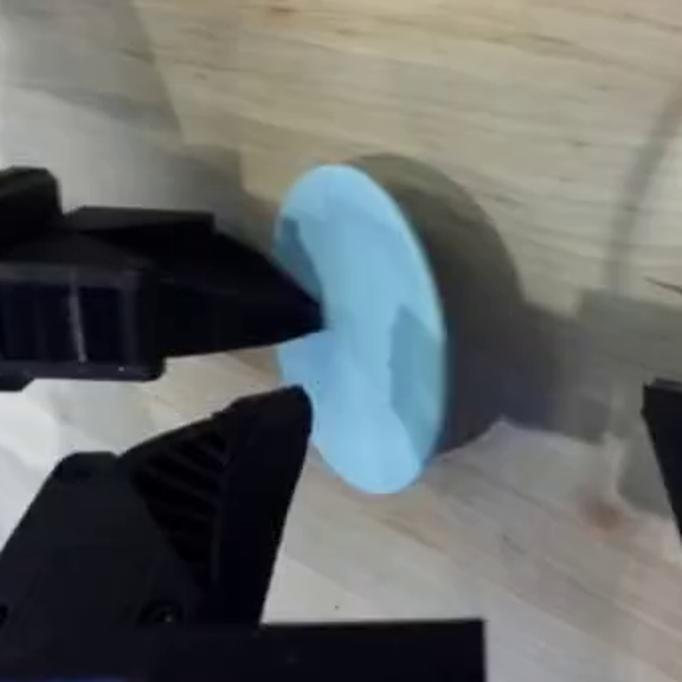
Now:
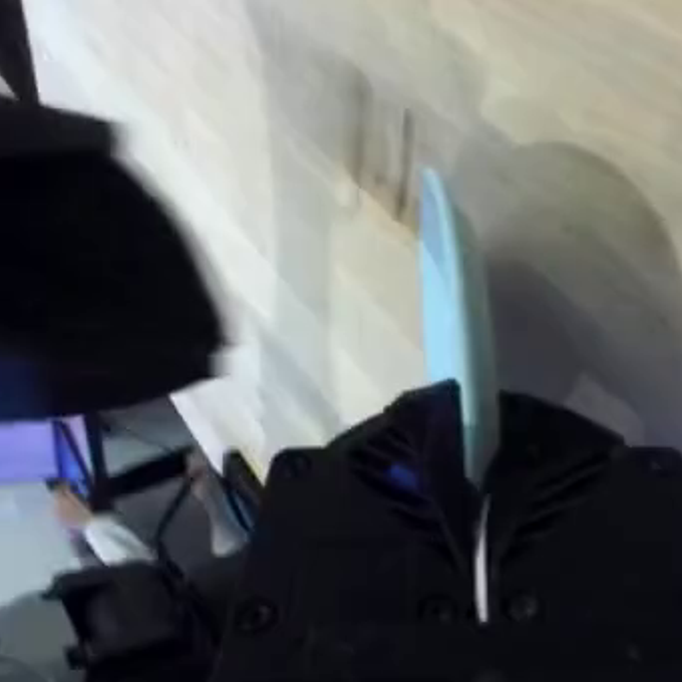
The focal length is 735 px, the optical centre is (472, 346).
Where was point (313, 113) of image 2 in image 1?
hidden
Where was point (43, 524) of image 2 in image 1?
out of view
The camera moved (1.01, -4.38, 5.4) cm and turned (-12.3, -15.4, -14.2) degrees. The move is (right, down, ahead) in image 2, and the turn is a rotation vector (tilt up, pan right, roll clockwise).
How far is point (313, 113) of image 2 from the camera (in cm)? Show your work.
Match in image 1: hidden, so can't triangulate
Estimated depth ≈ 32.1 cm
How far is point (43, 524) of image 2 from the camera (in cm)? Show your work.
Match in image 1: out of view, so can't triangulate
Estimated depth ≈ 283.1 cm
